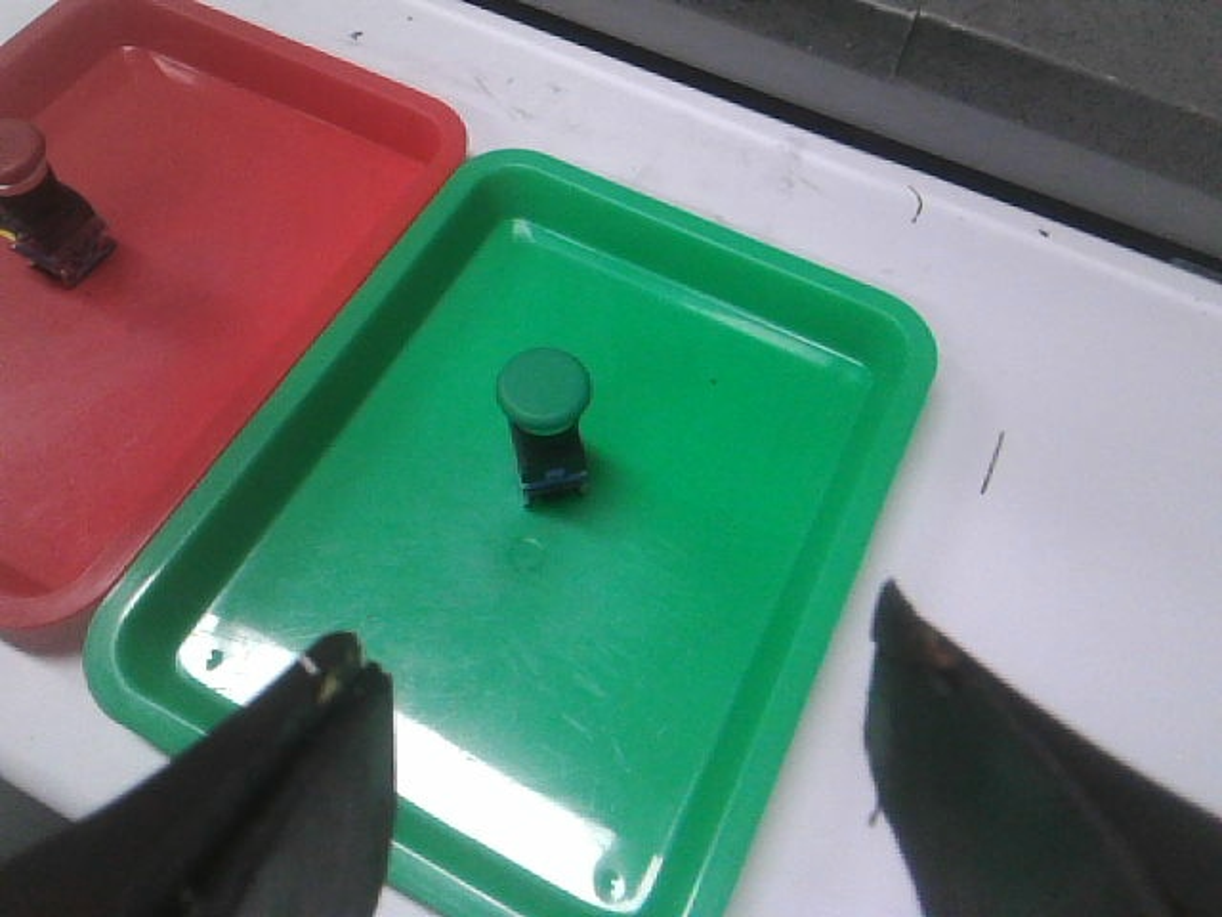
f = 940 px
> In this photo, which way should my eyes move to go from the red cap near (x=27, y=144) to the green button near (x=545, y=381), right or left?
right
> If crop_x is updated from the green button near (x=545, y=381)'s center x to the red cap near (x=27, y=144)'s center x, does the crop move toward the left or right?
left
